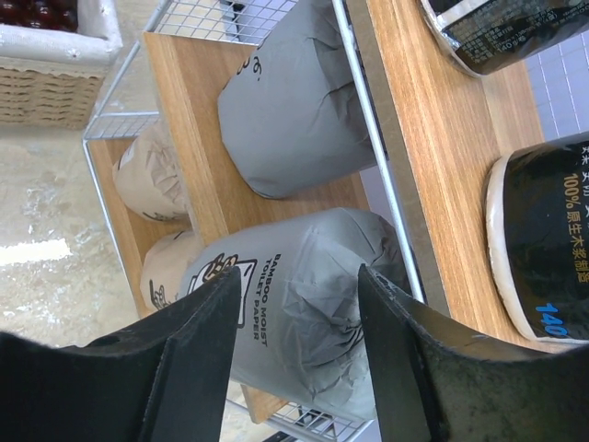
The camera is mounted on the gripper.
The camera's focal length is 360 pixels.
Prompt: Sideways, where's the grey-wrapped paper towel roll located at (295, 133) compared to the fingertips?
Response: Something like 0.1 inches to the left.

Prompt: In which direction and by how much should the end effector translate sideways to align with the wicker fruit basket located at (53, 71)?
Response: Best guess: 8.2 inches to the left.

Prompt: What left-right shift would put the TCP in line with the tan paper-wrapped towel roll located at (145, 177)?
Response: 6.2 inches to the left, more or less.

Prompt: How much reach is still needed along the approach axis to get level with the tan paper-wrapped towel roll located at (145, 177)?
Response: About 7.5 inches.

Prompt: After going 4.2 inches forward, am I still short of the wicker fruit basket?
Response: yes

